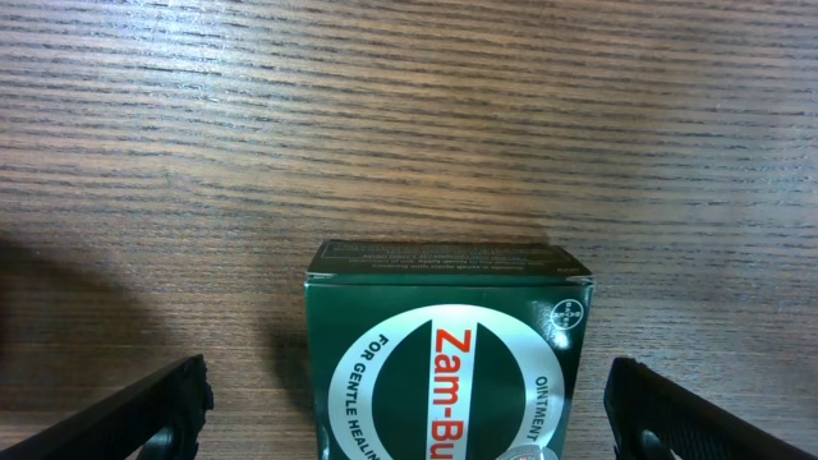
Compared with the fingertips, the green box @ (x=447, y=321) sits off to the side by 0.009 meters right.
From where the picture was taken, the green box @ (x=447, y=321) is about 0.090 meters away.
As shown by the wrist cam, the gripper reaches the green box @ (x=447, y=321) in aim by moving up.
